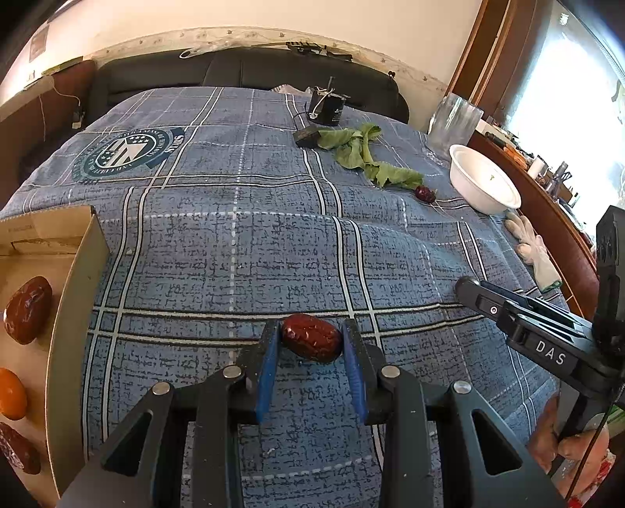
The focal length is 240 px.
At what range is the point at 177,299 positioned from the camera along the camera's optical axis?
0.122 meters

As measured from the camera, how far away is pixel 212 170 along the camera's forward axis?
20.7cm

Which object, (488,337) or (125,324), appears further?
(488,337)

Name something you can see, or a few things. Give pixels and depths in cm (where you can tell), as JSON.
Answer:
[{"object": "cardboard box", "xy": [74, 273]}, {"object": "red-brown date", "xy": [311, 338], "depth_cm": 11.3}]

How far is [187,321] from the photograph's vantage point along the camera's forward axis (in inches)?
4.58

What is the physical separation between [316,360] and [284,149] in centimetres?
23.7

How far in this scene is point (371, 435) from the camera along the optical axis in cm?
9.9

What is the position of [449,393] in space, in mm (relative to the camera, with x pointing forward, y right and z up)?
(63, 47, -44)

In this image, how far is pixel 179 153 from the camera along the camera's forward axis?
8.45 inches

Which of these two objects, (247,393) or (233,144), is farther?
(233,144)

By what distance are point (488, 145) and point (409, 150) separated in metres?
0.656

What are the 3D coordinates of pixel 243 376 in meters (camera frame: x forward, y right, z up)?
(0.074, -0.023, -0.039)

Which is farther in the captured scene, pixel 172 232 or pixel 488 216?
pixel 488 216

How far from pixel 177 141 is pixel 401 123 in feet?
1.615

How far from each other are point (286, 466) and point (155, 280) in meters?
0.126

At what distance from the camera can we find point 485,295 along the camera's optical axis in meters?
0.143

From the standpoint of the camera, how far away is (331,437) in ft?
0.315

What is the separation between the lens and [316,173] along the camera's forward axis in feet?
0.773
